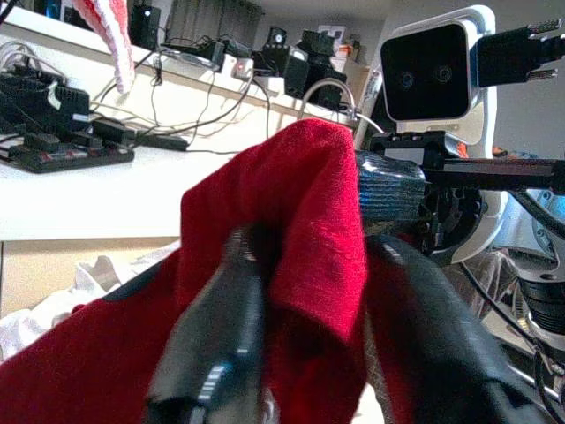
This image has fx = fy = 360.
How far does the point at <55, 380> lie from the point of view of this shot, in cm?
=> 10.3 cm
Work out how far the point at <55, 380> is from the point at <215, 222>. Use cm.
=> 6.5 cm
For the log: distance between the point at <312, 169> and the point at <33, 377>, in cm?
=> 10.1 cm
Which one's nearer, the point at <261, 224> or the point at <226, 49>?
=> the point at <261, 224>
Find the distance between the point at <215, 222> and the camera. Use cm.
=> 10.5 cm
